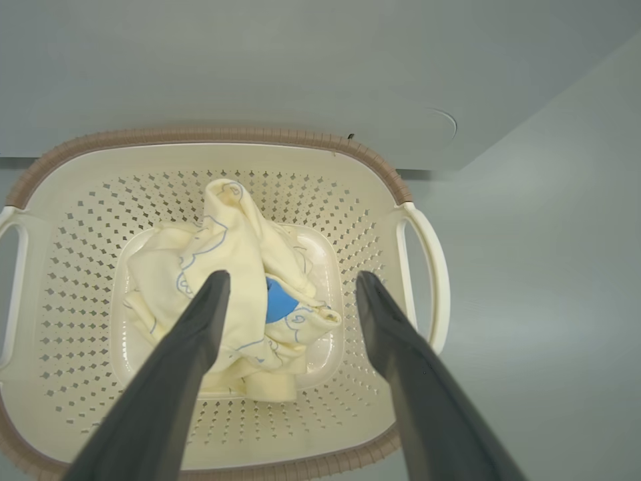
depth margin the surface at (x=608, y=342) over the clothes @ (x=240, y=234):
19.3 cm
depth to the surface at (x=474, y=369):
38.2 cm
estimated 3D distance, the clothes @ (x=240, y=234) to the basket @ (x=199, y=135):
8.0 cm
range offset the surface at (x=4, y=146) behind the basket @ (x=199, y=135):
4.6 cm
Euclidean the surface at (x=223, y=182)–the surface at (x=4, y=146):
23.8 cm
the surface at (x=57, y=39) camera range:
17.7 cm
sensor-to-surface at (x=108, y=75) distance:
20.8 cm
